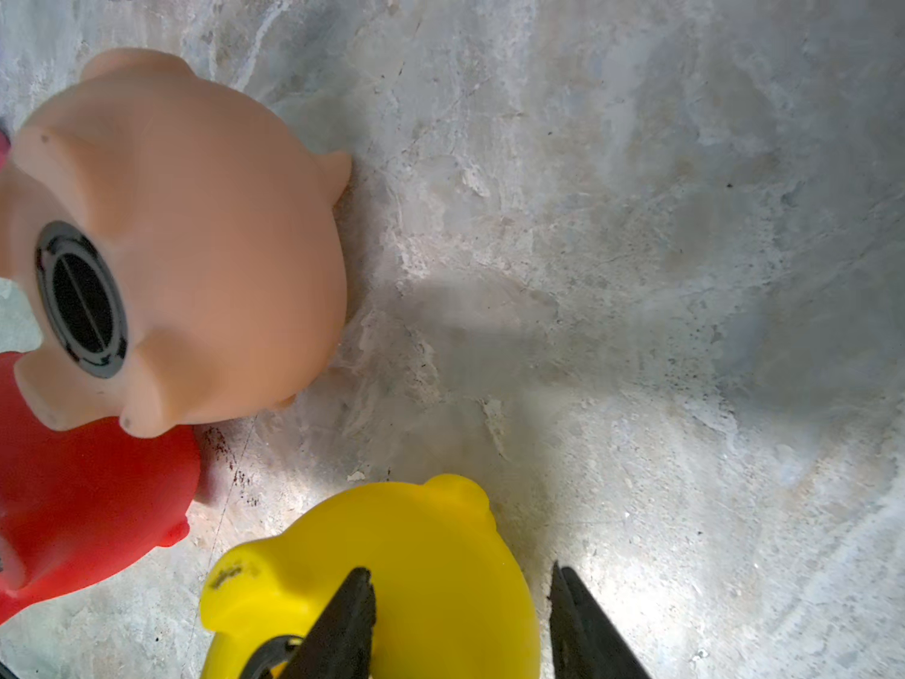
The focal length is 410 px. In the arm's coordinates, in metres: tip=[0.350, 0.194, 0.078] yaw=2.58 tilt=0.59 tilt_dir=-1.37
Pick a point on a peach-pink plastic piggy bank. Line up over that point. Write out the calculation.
Peach-pink plastic piggy bank: pixel (213, 252)
Going straight down, the gripper lands at: (533, 486)
Gap right in the image ≈ -0.072 m
Gap up in the image ≈ 0.077 m
Image right, in the arm's axes = (cos(yaw), sin(yaw)) = (cos(2.58), sin(2.58)) = (-0.846, 0.533)
Image up, in the arm's axes = (-sin(yaw), cos(yaw)) = (-0.533, -0.846)
Move = gap right × image right + gap up × image up = -0.072 × (-0.846, 0.533) + 0.077 × (-0.533, -0.846) = (0.020, -0.104) m
Target = tip + move = (0.350, 0.194) + (0.020, -0.104) = (0.370, 0.090) m
Distance to move = √(0.020² + (-0.104)²) = 0.106 m
Lined up already (within 0.02 m)? 0.106 ≥ 0.02, so no
